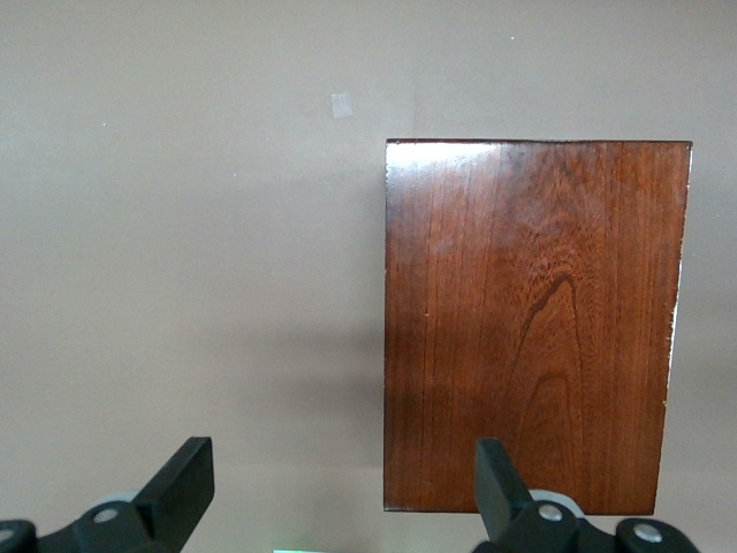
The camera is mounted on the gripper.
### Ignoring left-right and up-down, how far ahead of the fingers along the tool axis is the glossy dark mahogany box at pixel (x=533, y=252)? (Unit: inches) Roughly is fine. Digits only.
9

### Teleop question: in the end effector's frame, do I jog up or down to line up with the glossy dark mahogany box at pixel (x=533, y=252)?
up

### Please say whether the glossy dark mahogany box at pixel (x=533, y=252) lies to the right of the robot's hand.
yes

